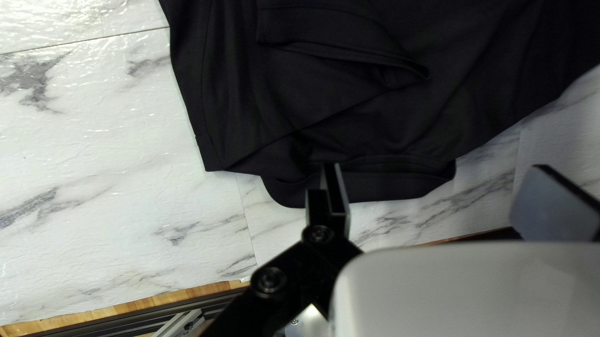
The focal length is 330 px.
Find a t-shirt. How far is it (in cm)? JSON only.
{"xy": [373, 85], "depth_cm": 29.6}
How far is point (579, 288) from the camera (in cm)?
6.8
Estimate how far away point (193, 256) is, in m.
0.363
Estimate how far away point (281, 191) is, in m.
0.304
